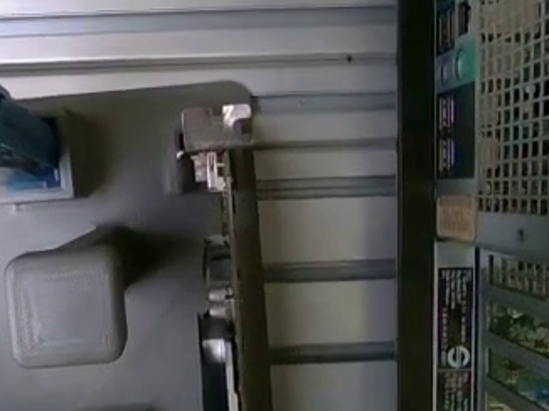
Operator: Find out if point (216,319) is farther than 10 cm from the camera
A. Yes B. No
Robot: A.
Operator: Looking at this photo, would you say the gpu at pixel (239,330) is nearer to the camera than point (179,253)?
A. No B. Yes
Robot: B.
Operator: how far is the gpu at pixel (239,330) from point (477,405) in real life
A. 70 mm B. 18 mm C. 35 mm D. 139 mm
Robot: D.
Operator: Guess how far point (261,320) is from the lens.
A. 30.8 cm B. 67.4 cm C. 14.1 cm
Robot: A.
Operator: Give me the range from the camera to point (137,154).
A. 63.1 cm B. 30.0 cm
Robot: B.
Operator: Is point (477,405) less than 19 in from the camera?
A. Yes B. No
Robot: A.
